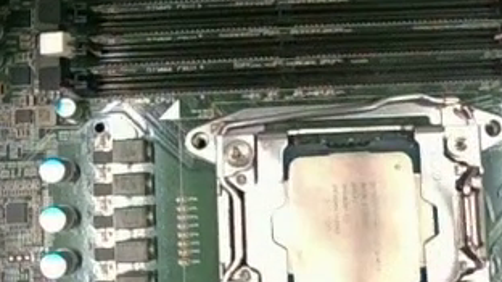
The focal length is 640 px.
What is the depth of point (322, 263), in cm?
19.4
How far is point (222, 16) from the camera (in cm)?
20.6
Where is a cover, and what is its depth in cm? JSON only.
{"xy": [464, 223], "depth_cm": 19.8}
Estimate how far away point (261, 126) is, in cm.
20.3
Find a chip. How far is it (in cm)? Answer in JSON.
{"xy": [357, 229], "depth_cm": 19.5}
